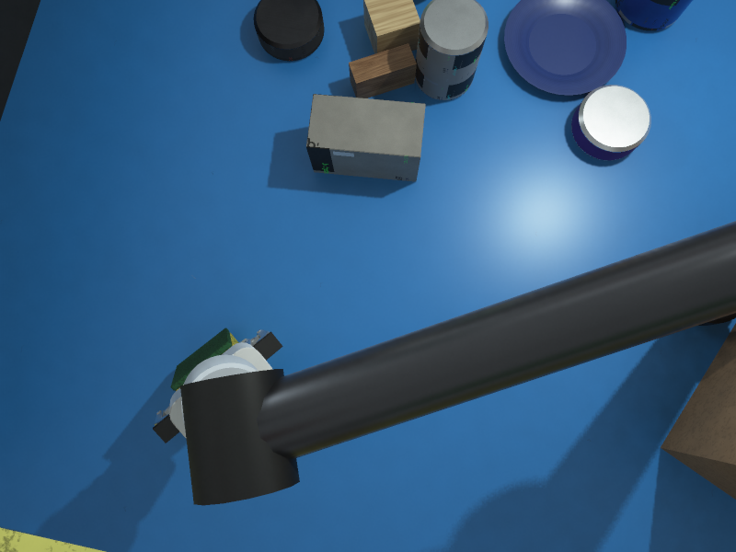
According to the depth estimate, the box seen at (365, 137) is 64.2 centimetres from the camera.
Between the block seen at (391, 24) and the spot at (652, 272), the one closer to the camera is the spot at (652, 272).
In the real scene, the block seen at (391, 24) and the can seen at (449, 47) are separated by 10.4 centimetres, point to point.
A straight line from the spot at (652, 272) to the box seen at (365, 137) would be 39.0 centimetres long.
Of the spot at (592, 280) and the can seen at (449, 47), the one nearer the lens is the spot at (592, 280).
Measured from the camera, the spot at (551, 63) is 73.5 centimetres away.
